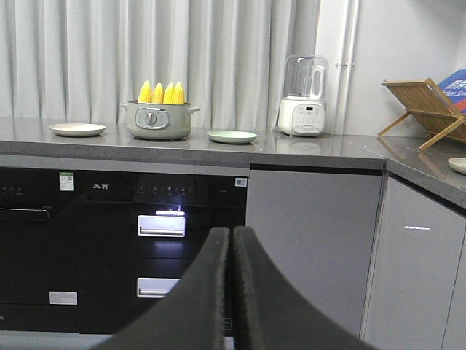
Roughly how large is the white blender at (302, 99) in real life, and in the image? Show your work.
True size ≈ 35.6 cm
Opposite edges: (300, 135), (305, 56)
Size in pixels = sqrt((305 - 300)^2 + (135 - 56)^2) = 79 px
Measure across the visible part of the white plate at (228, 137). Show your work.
True size ≈ 17.9 cm
Opposite edges: (209, 137), (255, 137)
Size in pixels = 255 - 209 = 46 px
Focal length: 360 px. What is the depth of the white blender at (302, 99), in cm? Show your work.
Depth = focal length * true size / size in pixels = 360 * 35.6 / 79 = 162.2 cm
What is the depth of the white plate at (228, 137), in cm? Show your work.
Depth = focal length * true size / size in pixels = 360 * 17.9 / 46 = 140.1 cm
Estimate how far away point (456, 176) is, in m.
0.973
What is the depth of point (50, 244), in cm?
126.6
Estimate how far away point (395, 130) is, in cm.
184.9
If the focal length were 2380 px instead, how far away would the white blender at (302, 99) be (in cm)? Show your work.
Depth = focal length * true size / size in pixels = 2380 * 35.6 / 79 = 1072.5 cm
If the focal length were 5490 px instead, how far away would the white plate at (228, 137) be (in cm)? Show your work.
Depth = focal length * true size / size in pixels = 5490 * 17.9 / 46 = 2136.3 cm
